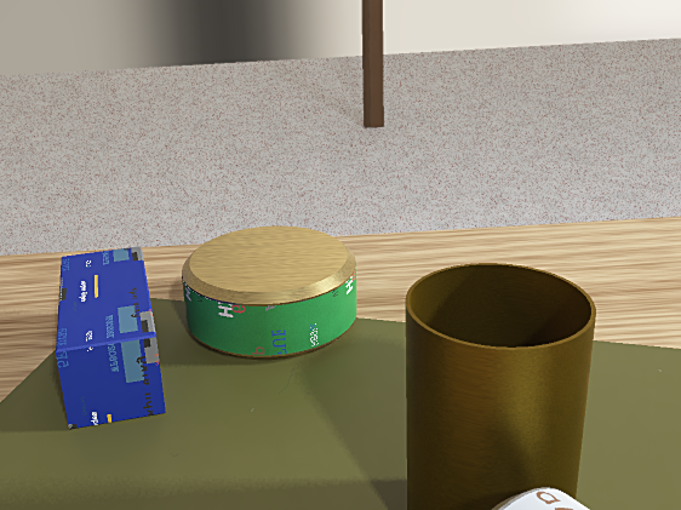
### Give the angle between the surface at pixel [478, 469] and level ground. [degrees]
~89°

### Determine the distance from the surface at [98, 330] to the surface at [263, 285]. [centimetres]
~8cm

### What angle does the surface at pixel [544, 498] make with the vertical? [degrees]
~75°

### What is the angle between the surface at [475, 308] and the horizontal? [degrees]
~89°

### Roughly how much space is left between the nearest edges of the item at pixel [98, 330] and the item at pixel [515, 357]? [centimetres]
~11cm

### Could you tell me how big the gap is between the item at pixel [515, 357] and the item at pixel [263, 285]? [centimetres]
~10cm

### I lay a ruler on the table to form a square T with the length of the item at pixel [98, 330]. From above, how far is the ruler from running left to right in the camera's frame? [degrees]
~15°

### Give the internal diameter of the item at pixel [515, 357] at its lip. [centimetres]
~5cm

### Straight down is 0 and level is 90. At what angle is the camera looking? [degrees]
~66°

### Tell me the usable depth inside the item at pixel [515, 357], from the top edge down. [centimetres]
~8cm

